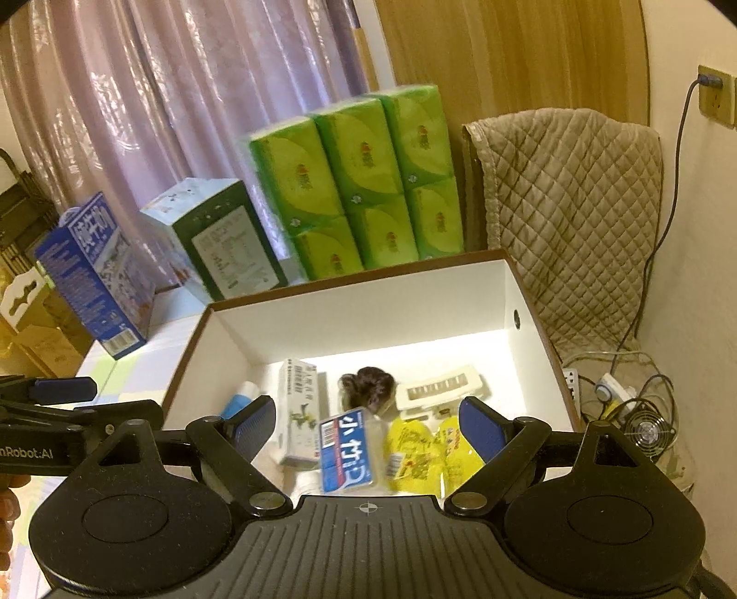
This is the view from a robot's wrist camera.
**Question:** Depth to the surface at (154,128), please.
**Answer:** Somewhere near 1072 mm.

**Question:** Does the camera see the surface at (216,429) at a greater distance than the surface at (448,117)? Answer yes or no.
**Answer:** No.

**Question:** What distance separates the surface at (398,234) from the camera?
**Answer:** 459 mm or so.

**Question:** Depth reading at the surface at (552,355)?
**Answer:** 225 mm.

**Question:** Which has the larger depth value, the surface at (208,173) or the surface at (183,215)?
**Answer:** My answer is the surface at (208,173).

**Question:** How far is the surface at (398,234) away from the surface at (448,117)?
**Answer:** They're about 209 mm apart.

